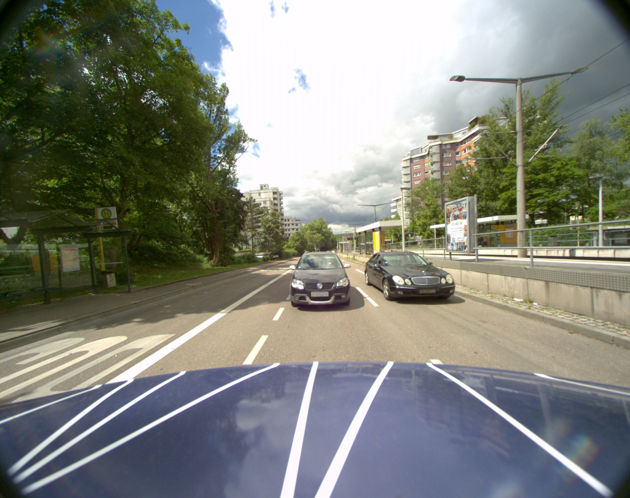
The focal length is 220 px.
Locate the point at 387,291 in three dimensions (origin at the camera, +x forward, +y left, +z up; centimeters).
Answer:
(648, -210, -118)

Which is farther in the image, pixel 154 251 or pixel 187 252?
pixel 187 252

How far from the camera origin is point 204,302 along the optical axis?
25.2 ft

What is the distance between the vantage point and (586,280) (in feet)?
13.5

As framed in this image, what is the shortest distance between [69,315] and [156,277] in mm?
9831

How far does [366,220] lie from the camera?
40741 mm

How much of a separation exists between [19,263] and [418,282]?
15768 millimetres

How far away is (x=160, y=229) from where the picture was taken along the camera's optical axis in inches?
763

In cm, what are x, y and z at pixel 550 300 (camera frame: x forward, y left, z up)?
(461, -488, -102)

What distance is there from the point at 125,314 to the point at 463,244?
417 inches

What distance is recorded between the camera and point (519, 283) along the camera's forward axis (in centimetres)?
534

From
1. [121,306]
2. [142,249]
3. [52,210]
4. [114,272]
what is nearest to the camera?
[121,306]

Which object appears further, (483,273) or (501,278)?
(483,273)

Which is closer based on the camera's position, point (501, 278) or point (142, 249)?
point (501, 278)

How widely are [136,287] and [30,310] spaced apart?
11.0 feet

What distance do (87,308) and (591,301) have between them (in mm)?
12482

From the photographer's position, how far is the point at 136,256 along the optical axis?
17311 millimetres

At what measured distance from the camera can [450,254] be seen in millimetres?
8184

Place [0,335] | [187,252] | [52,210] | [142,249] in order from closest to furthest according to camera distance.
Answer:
[0,335] → [52,210] → [142,249] → [187,252]

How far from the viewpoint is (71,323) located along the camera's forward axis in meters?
5.33

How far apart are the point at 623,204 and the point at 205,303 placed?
50190 mm

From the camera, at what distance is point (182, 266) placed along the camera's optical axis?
19818 millimetres

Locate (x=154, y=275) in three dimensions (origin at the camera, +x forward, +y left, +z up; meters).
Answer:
(15.55, 11.37, -1.68)
